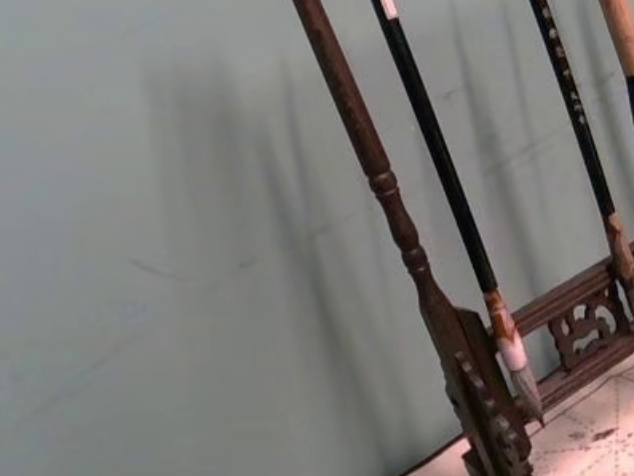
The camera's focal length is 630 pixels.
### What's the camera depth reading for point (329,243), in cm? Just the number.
46.2

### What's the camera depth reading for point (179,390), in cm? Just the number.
44.0

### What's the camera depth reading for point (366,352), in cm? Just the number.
48.9

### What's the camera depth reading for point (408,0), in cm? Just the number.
45.0

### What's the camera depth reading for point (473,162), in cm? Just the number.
48.7

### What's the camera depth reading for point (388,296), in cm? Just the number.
48.7

